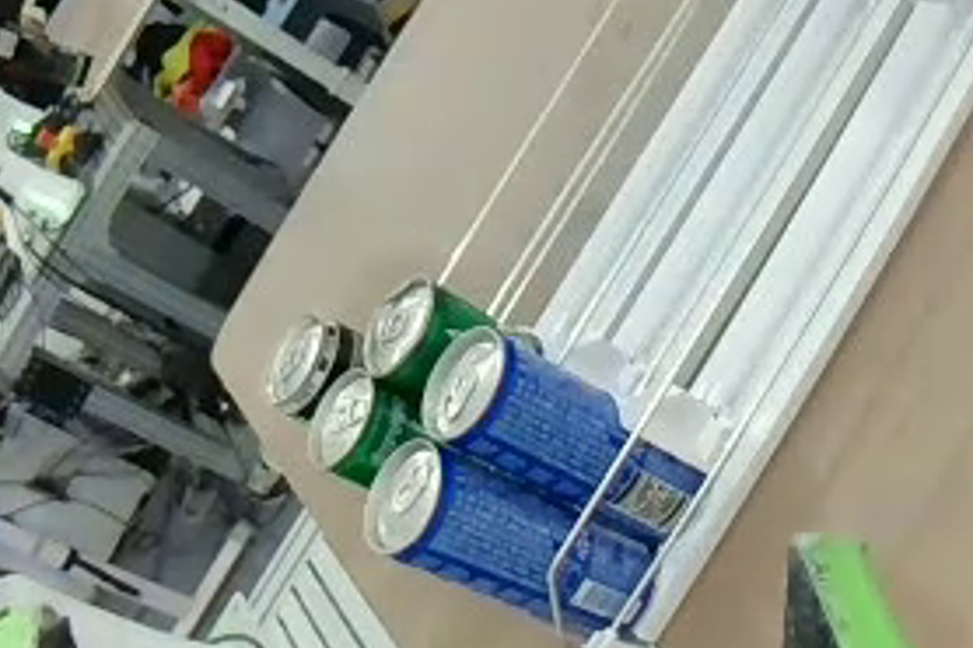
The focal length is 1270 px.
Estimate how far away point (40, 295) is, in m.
2.658
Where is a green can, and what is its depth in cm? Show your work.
Location: (365, 425)
Edge pixels: (322, 465), (393, 394)
Size in pixels = √((393 − 322)² + (465 − 394)²) = 100 px
True size ≈ 4.9 cm
Depth = focal length × true size / size in pixels = 1270 × 4.9 / 100 = 62.2 cm
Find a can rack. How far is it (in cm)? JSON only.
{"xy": [785, 120], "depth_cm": 67.1}
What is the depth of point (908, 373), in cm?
53.7
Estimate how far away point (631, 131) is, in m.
0.793
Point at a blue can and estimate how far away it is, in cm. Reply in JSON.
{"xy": [449, 520], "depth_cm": 51.3}
